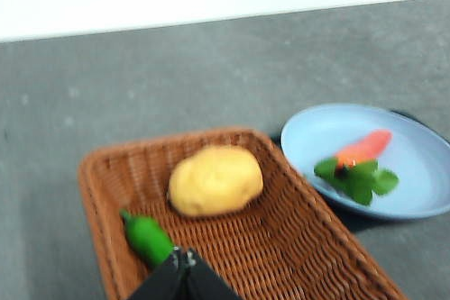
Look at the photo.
If the robot was trying to centre the carrot, did its aim overshoot to the right?
no
Suppose the carrot gets flicked horizontally so it crosses the whole picture before leaving. Does it go left or right?
left
